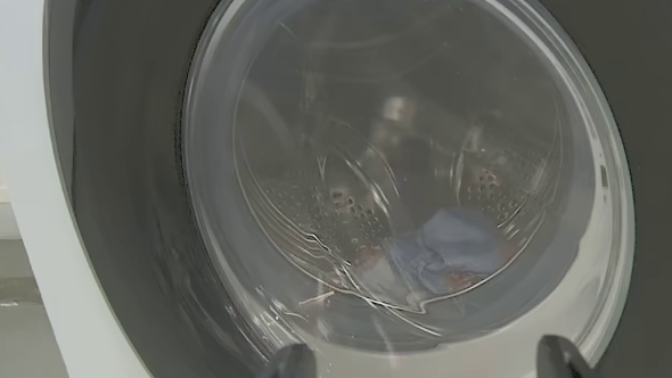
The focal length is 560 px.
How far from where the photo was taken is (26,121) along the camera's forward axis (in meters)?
0.415

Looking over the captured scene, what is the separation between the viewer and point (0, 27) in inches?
15.63

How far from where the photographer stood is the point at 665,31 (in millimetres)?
195

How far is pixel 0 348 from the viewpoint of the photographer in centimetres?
105.1

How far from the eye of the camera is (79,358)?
473 mm
